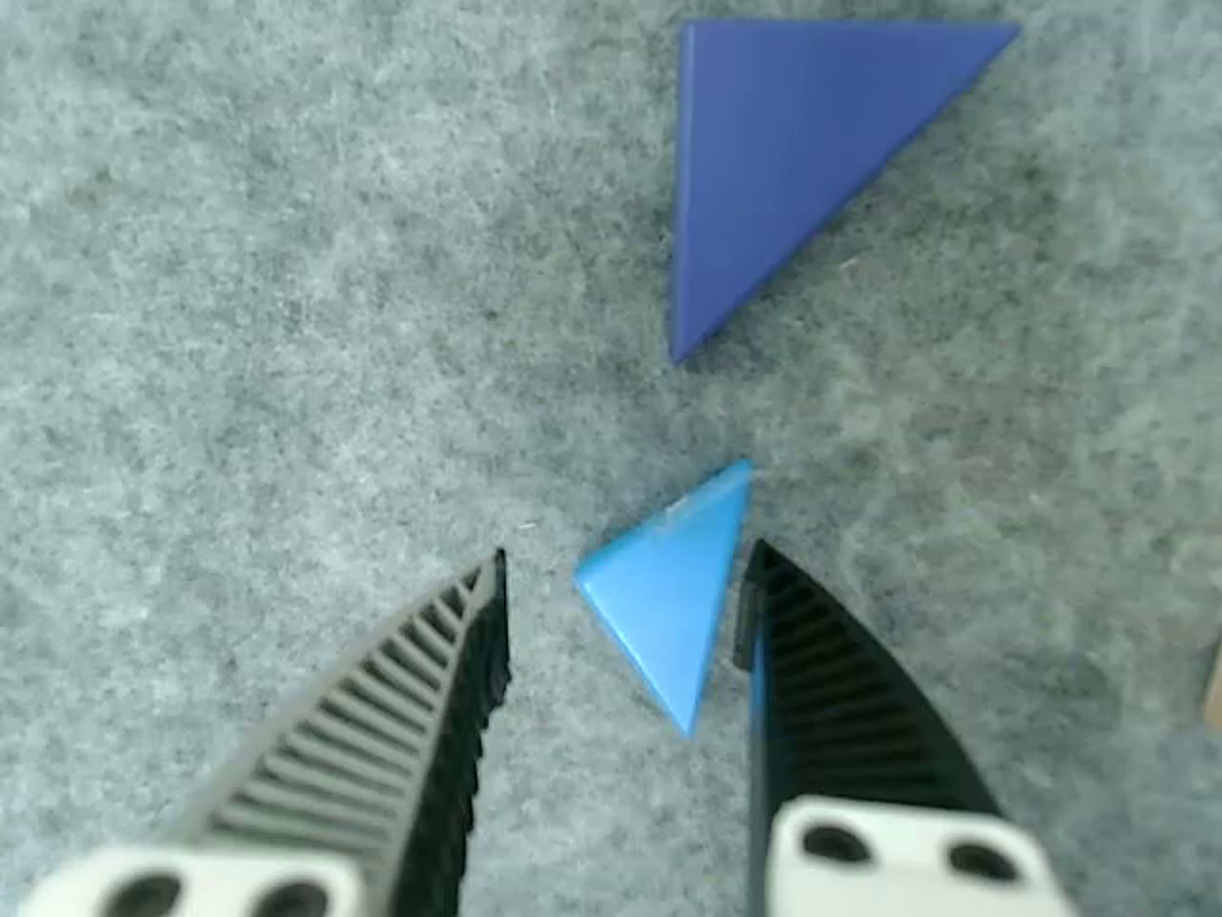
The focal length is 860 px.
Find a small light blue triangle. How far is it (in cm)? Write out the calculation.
Position in the image: (669, 583)
Opposite edges: (581, 563), (724, 599)
Apparent size = √((724 − 581)² + (599 − 563)²) = 147 px
True size ≈ 2.4 cm
Distance = focal length × true size / apparent size = 860 × 2.4 / 147 = 14.0 cm
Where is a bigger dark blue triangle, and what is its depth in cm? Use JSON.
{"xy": [783, 144], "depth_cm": 12.6}
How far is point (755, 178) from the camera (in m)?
0.127
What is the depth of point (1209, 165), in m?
0.136
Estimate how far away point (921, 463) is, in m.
0.145
